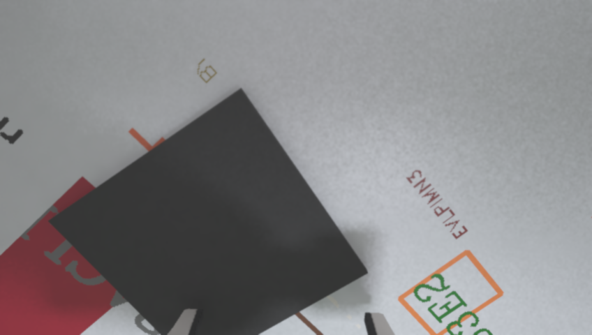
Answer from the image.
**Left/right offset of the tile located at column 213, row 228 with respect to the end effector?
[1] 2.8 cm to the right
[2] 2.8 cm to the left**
2

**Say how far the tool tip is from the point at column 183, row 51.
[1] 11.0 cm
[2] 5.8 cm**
1

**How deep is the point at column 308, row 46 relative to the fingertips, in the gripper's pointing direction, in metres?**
0.008 m

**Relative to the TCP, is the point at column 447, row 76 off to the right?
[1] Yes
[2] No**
1

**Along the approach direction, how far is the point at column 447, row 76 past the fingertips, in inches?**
0.4 in

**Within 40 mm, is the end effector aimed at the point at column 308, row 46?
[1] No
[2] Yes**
1

